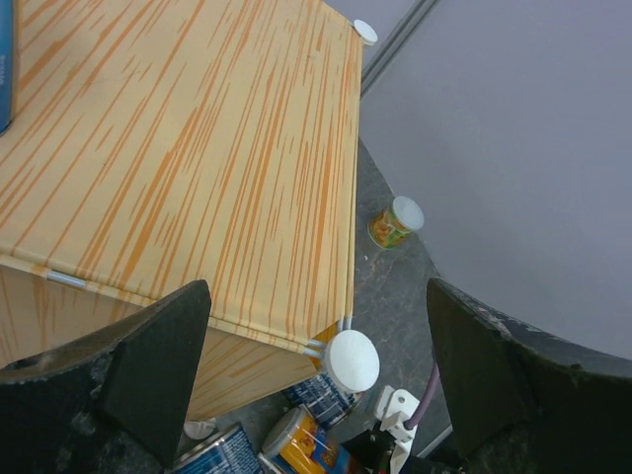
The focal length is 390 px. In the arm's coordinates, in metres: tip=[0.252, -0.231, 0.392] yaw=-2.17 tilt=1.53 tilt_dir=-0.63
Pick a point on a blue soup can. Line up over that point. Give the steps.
Blue soup can: pixel (227, 451)
Going straight down, the gripper lands at: (242, 347)
Offset right in the image ≈ 0.075 m, after correcting for the viewing angle (in raw pixels, the point is left of the landing spot)
Offset up in the image ≈ -0.019 m
Image right, in the arm's axes = (cos(yaw), sin(yaw)) = (cos(-2.17), sin(-2.17)) = (-0.564, -0.826)
Image up, in the arm's axes = (-sin(yaw), cos(yaw)) = (0.826, -0.564)
Move = offset right × image right + offset up × image up = 0.075 × (-0.564, -0.826) + (-0.019) × (0.826, -0.564) = (-0.058, -0.051) m
Goal = tip + move = (0.252, -0.231) + (-0.058, -0.051) = (0.194, -0.282) m
Length of the move = √((-0.058)² + (-0.051)²) = 0.077 m
Lined up before the move (within 0.02 m)? 0.077 ≥ 0.02, so no
